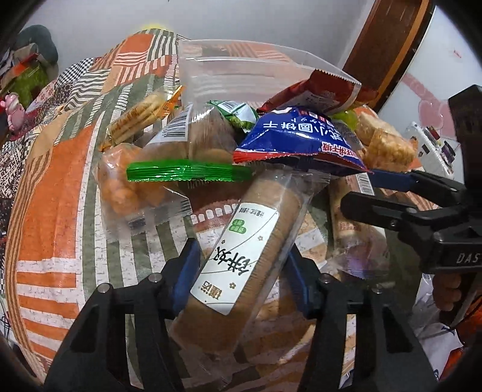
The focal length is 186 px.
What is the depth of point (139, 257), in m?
0.11
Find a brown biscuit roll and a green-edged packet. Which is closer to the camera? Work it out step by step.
Brown biscuit roll: at (241, 265), depth ≈ 8.4 cm
Green-edged packet: at (181, 173), depth ≈ 10.9 cm
Compare the depths: 8.4 < 10.9
Closer: brown biscuit roll
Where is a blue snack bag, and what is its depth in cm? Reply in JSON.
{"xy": [301, 136], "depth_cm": 11.6}
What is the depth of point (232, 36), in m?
1.16
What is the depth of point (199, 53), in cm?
23.4
